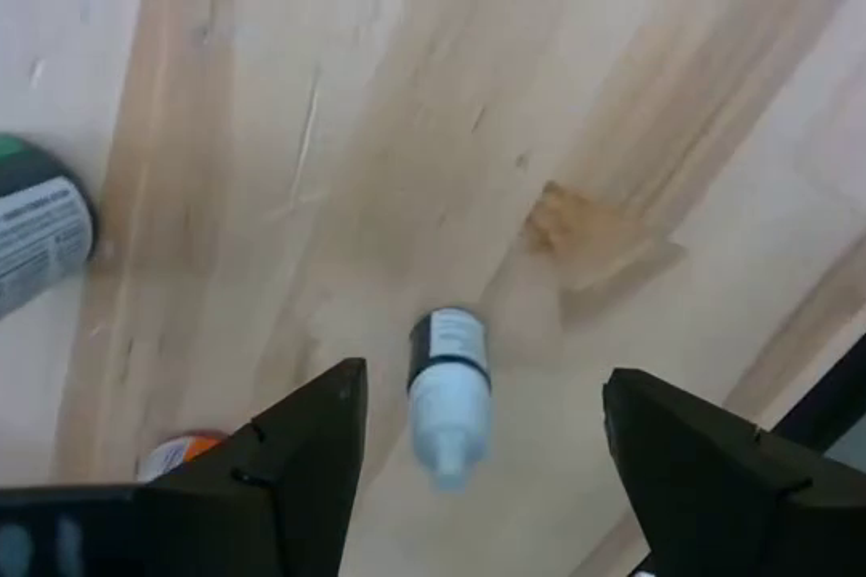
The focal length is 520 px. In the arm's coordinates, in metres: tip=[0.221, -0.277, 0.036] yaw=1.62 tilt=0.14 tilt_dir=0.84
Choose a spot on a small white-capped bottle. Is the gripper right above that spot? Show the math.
Small white-capped bottle: at (448, 382)
Going straight down, the gripper lands at: (490, 380)
Gap right in the image ≈ -0.009 m
Gap up in the image ≈ 0.000 m
Image right, in the arm's axes = (cos(yaw), sin(yaw)) = (cos(1.62), sin(1.62)) = (-0.049, 0.999)
Image up, in the arm's axes = (-sin(yaw), cos(yaw)) = (-0.999, -0.049)
Move = gap right * image right + gap up * image up = -0.009 * (-0.049, 0.999) + 0.000 * (-0.999, -0.049) = (0.000, -0.009) m
Target = tip + move = (0.221, -0.277) + (0.000, -0.009) = (0.221, -0.286) m
Distance to move = sqrt(0.000^2 + (-0.009)^2) = 0.009 m
Lined up (within 0.02 m)? 0.009 < 0.02, so yes
